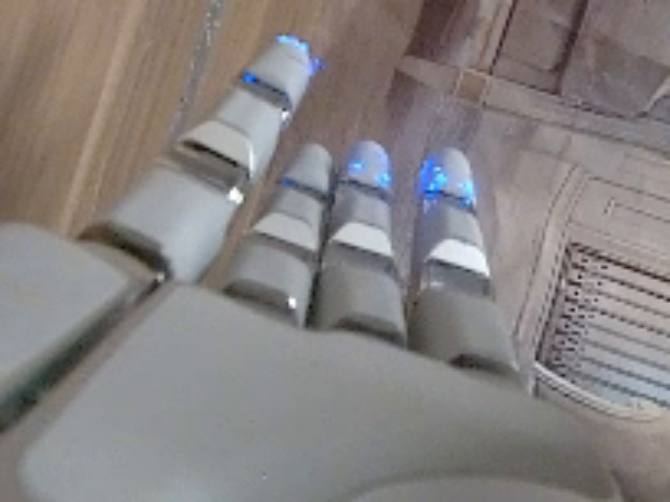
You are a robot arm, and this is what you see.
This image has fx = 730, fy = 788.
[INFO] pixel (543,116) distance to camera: 0.539 m
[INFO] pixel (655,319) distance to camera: 0.590 m
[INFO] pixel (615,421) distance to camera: 0.593 m
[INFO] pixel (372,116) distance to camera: 0.555 m
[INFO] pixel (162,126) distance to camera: 0.310 m
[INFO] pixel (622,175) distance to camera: 0.574 m
